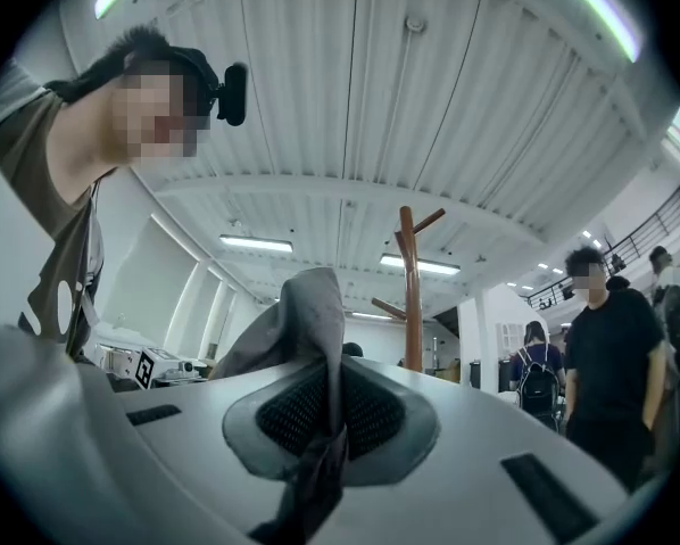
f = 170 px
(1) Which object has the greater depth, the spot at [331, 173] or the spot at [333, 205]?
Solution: the spot at [333, 205]
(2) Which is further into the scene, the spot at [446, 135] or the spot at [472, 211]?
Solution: the spot at [472, 211]
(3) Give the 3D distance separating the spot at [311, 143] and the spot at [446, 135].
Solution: 116 cm
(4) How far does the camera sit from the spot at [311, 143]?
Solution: 131 cm
